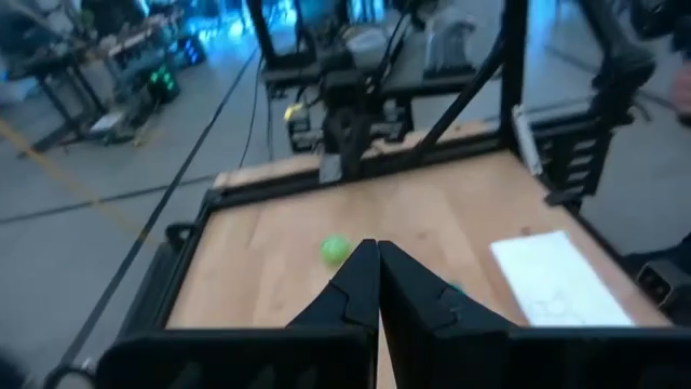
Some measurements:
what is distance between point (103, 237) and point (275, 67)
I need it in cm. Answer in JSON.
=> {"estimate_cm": 205.4}
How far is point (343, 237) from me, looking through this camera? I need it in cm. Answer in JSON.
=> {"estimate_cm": 68.3}
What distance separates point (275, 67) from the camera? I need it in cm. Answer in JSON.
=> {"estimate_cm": 121.6}
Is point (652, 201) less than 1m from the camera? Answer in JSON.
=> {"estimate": false}
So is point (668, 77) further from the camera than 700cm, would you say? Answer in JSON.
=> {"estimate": false}
